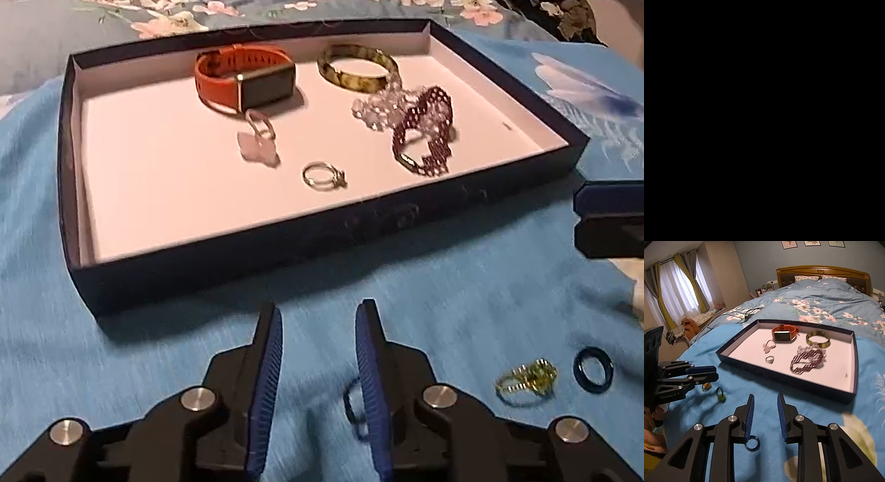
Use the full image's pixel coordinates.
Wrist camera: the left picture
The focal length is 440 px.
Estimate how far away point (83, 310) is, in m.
0.155
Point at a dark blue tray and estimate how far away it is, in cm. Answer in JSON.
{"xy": [334, 236], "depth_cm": 18.4}
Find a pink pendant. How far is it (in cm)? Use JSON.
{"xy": [260, 145], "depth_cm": 23.0}
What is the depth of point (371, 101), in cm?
28.1
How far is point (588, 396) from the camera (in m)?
0.150
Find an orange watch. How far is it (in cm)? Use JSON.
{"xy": [246, 80], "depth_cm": 24.7}
